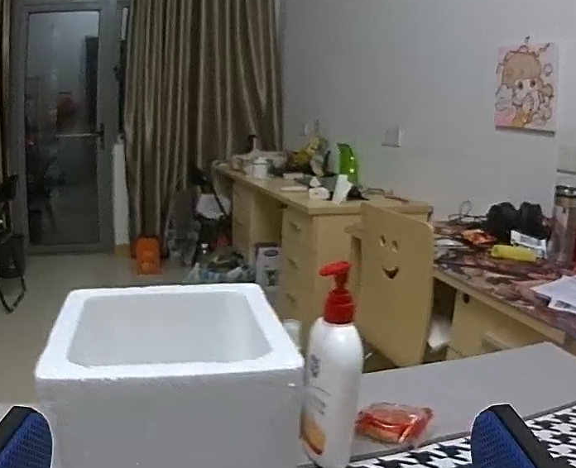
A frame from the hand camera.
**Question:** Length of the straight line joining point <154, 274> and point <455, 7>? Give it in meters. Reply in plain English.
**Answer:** Around 2.50 m, point to point.

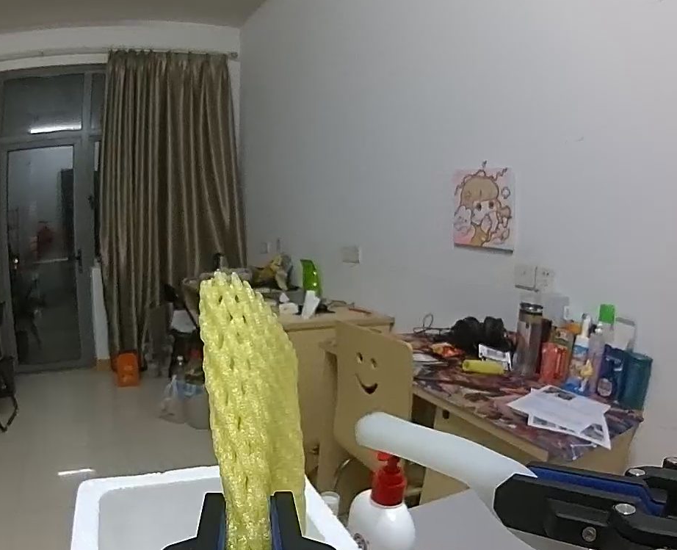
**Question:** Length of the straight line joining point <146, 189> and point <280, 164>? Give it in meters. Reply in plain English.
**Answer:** Around 1.15 m, point to point.

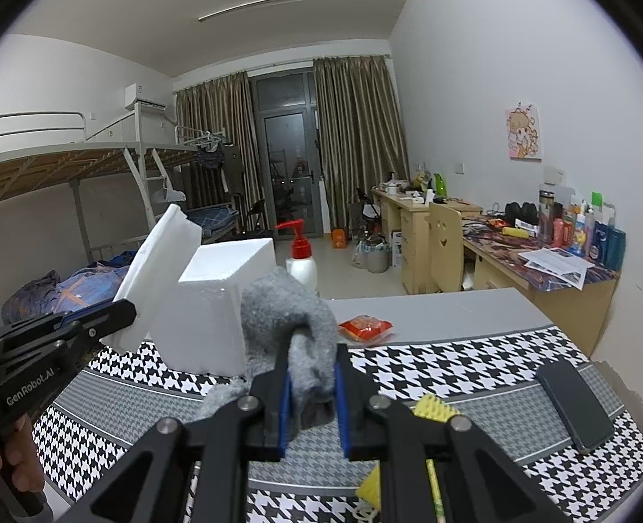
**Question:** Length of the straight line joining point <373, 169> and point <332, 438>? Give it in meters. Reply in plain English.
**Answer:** Around 3.76 m, point to point.

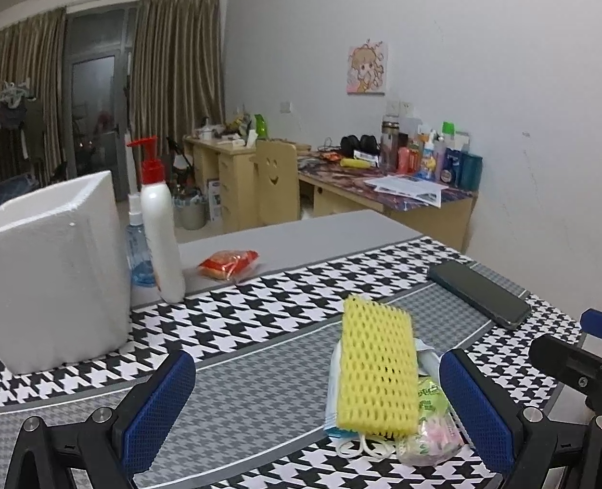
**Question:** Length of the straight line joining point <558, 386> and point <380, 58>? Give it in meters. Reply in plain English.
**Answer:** Around 1.57 m, point to point.

